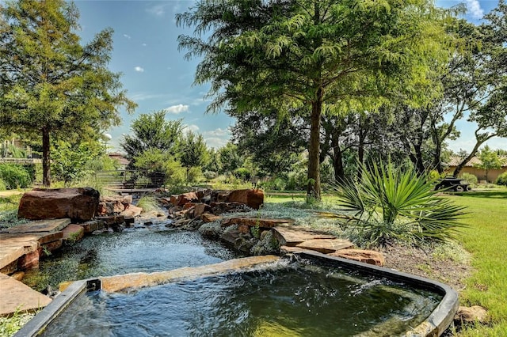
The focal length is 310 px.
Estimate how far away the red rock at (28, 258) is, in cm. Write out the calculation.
Endpoints: (17, 264), (39, 256)
Actual size ≈ 33.3 cm
Apparent size = √((39 - 17)² + (264 - 256)²) = 23 px
Distance = focal length × actual size / apparent size = 310 × 33.3 / 23 = 448.8 cm
